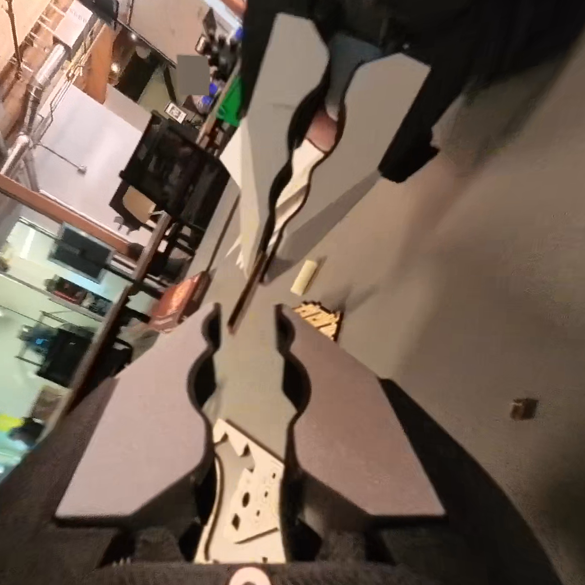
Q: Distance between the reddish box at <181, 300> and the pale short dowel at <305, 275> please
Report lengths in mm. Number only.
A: 336
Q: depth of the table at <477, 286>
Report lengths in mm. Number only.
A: 165
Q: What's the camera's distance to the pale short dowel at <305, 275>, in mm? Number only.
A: 287
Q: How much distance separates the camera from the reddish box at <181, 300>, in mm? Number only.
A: 565
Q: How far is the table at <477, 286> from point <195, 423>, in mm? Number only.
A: 136
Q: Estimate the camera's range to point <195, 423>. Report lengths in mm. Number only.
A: 76
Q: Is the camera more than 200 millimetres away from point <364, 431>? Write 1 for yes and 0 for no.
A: 0
